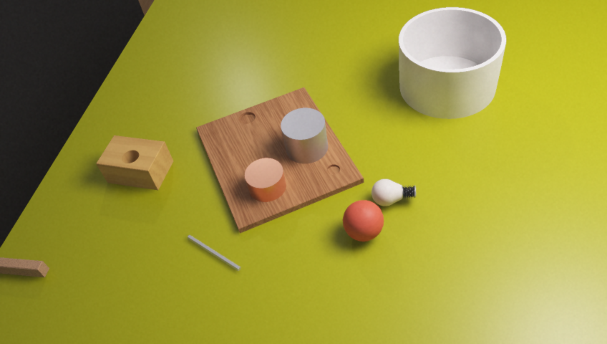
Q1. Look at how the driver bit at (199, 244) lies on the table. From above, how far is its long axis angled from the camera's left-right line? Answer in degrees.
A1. 37

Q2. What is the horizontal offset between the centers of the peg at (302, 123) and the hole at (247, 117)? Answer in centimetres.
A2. 9.2

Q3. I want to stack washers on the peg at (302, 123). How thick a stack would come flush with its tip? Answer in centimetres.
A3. 3.9

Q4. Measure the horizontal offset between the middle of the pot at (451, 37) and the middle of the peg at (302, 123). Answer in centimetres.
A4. 19.2

